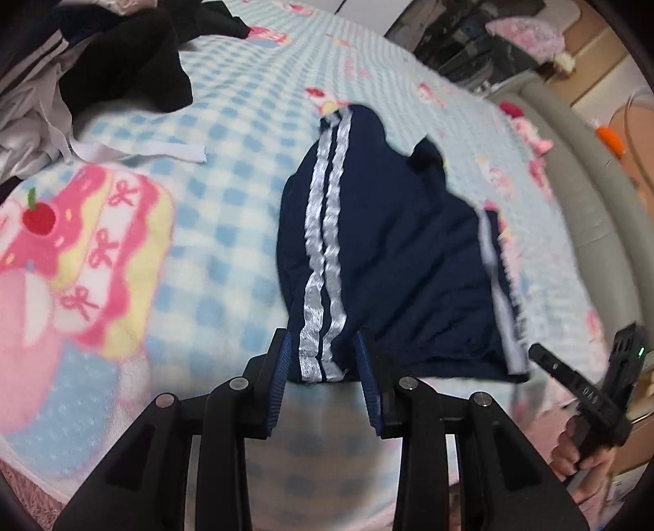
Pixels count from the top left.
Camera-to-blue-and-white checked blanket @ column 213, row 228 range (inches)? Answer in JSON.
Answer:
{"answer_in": 5.5}
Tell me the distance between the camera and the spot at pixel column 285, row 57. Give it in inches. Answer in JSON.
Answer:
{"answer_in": 11.9}
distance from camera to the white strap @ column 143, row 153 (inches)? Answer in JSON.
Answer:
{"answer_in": 4.9}
